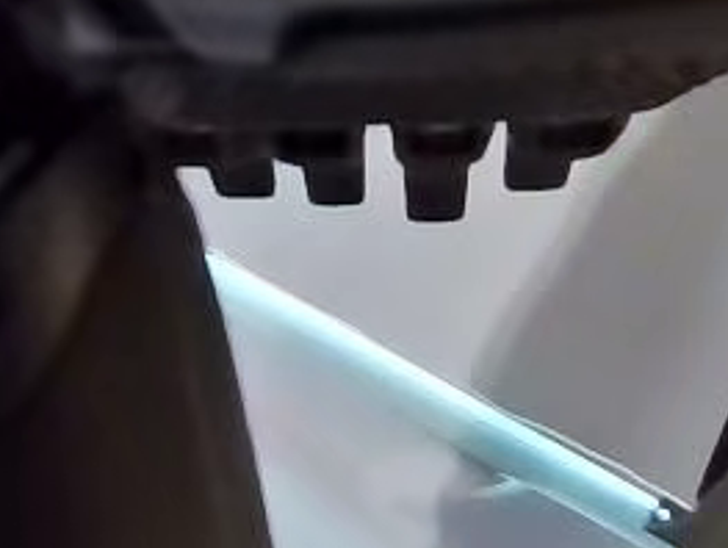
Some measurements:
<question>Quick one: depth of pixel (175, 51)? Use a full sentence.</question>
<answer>Relative to the camera, pixel (175, 51) sits at a depth of 61 mm.</answer>
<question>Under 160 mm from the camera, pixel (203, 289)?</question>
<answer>Yes</answer>
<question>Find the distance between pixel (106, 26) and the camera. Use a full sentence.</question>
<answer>Seen from the camera, pixel (106, 26) lies at a depth of 59 mm.</answer>
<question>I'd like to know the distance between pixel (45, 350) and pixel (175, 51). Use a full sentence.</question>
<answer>In the real scene, pixel (45, 350) and pixel (175, 51) are separated by 24 mm, point to point.</answer>
